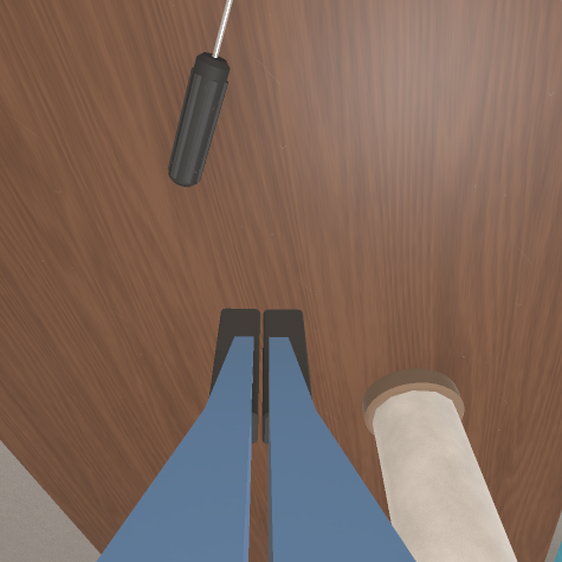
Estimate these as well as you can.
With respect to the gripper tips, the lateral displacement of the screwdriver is 3.8 centimetres to the left.
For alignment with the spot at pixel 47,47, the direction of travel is left.
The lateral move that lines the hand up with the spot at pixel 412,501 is 10.8 centimetres to the right.
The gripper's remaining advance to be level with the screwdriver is 18.6 centimetres.
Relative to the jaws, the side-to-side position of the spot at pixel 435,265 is 13.1 centimetres to the right.
